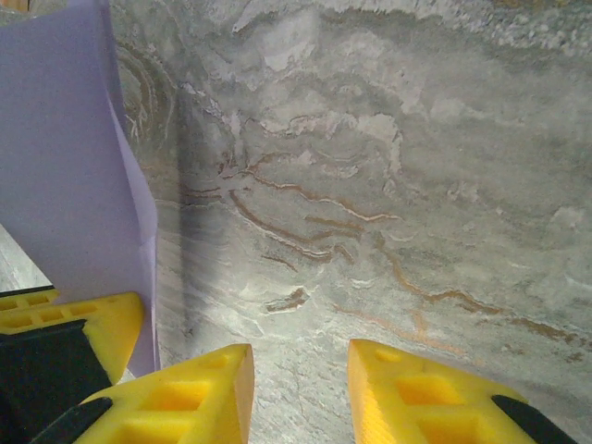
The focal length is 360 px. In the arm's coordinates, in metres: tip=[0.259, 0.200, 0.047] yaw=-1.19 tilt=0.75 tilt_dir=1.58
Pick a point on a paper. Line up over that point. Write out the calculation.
Paper: at (65, 166)
Spot straight below the gripper: (367, 315)
Gap right in the picture: about -0.115 m
Gap up in the picture: about 0.049 m
Picture right, in the arm's axes = (cos(yaw), sin(yaw)) = (cos(-1.19), sin(-1.19)) = (0.372, -0.928)
Picture up, in the arm's axes = (-sin(yaw), cos(yaw)) = (0.928, 0.372)
Move = gap right * picture right + gap up * picture up = -0.115 * (0.372, -0.928) + 0.049 * (0.928, 0.372) = (0.003, 0.125) m
Goal = tip + move = (0.259, 0.200) + (0.003, 0.125) = (0.262, 0.325) m
Distance to move = sqrt(0.003^2 + 0.125^2) = 0.125 m
Lined up before the move (within 0.02 m)? 0.125 >= 0.02, so no
